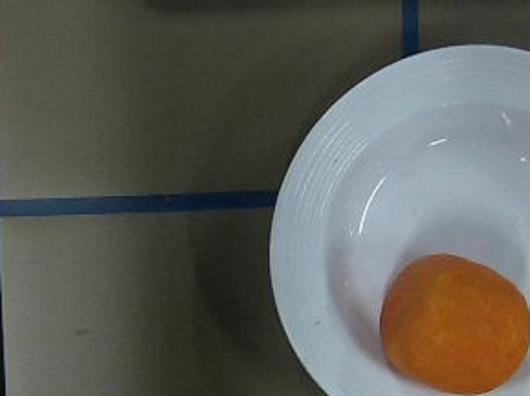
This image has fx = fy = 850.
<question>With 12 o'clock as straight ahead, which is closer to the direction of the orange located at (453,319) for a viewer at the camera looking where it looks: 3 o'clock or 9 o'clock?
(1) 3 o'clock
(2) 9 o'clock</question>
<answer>1</answer>
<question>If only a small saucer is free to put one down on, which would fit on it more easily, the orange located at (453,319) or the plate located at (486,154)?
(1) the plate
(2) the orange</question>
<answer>2</answer>
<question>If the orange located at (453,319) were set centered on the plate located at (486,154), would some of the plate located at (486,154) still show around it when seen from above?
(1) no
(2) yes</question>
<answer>2</answer>
